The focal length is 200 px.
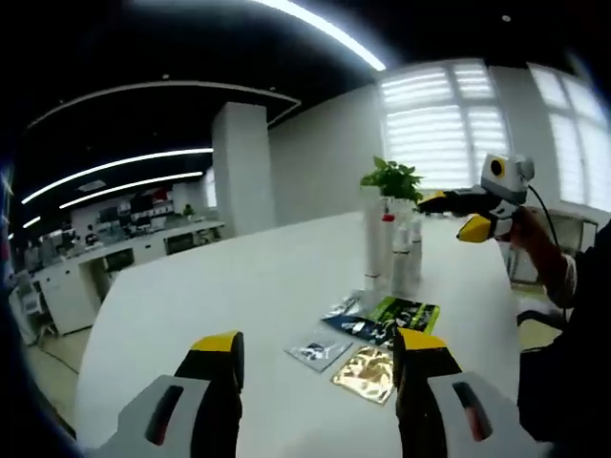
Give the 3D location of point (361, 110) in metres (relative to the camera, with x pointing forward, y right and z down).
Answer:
(2.360, 0.652, -1.848)

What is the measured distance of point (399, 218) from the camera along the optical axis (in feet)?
3.257

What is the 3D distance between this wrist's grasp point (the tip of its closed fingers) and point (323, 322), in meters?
0.172

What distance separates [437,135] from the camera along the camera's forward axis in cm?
182.3

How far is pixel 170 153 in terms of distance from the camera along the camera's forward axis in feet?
10.722

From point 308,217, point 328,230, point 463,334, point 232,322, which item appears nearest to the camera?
point 463,334

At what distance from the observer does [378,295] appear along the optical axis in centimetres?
32.6

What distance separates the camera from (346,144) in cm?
267.9

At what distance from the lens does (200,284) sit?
44.8 centimetres

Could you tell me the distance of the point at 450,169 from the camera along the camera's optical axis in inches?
72.81

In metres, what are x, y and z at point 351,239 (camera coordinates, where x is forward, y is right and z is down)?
(0.747, 0.137, -0.006)

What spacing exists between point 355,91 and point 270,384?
10.589 ft

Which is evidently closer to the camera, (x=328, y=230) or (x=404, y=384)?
(x=404, y=384)

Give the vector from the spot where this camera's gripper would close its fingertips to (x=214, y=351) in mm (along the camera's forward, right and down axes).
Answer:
(-47, -46, 2)

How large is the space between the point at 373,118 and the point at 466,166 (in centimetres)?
135.5

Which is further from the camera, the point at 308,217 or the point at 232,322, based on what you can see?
the point at 308,217

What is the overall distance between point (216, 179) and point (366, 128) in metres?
2.348

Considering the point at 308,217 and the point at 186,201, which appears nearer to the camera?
the point at 308,217

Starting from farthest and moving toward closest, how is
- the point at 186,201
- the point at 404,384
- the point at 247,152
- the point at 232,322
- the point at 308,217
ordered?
1. the point at 186,201
2. the point at 308,217
3. the point at 247,152
4. the point at 232,322
5. the point at 404,384

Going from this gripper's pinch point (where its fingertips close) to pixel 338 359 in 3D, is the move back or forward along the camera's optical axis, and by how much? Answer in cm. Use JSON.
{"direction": "forward", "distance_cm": 7.9}

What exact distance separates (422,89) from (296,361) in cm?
288.1

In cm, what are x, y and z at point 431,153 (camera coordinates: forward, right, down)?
(195.2, 137.9, -105.1)

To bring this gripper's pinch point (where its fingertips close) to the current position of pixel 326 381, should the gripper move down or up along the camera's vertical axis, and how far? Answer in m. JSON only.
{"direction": "down", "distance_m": 0.094}

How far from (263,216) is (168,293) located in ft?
8.390

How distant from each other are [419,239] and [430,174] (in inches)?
86.98

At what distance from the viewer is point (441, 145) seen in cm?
183.2

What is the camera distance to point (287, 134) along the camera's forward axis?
341.1 centimetres
